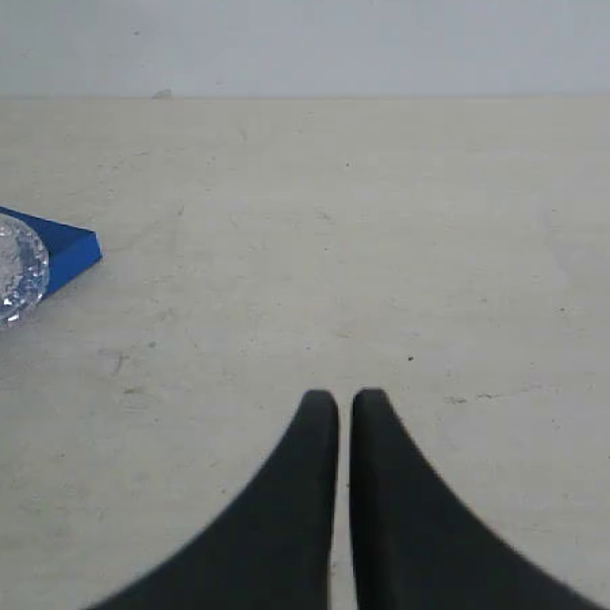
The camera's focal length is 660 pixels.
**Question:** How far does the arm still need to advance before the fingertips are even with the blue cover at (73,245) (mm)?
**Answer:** 298 millimeters

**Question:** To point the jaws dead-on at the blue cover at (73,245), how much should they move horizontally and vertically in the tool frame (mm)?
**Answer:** Left by 173 millimeters; down by 68 millimeters

